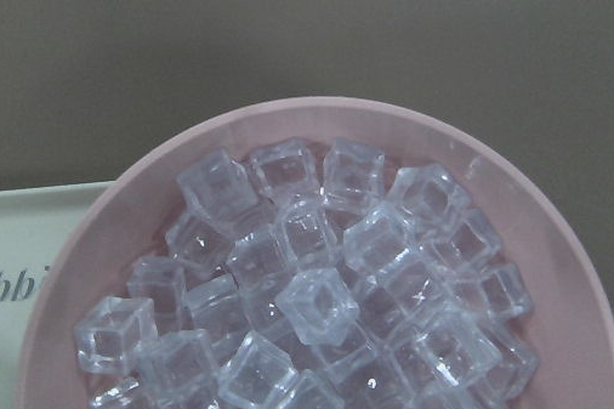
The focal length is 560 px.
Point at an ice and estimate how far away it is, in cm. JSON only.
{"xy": [114, 333], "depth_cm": 21.0}
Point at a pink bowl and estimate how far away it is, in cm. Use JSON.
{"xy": [578, 380], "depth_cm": 20.4}
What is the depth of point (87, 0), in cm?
29.4
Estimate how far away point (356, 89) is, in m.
0.298
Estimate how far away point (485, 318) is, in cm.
22.5
